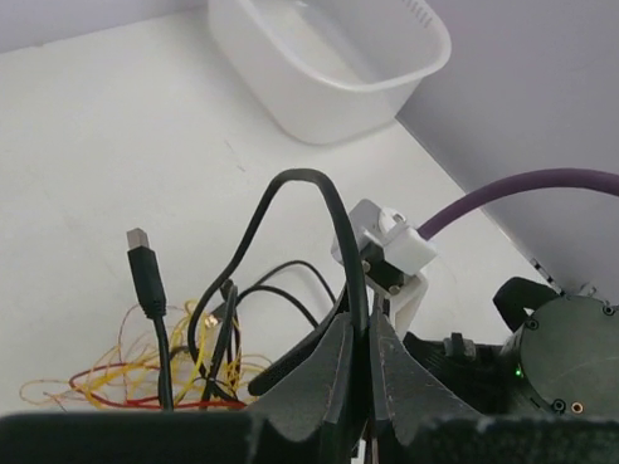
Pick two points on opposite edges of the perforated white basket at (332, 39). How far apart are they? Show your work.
Actual size ≈ 34.4 cm
Edge pixels: (223, 50), (449, 50)
Size in the image = 449 − 223 = 226 px
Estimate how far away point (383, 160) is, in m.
0.78
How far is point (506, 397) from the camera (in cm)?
22.5
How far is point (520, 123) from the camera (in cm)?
75.5
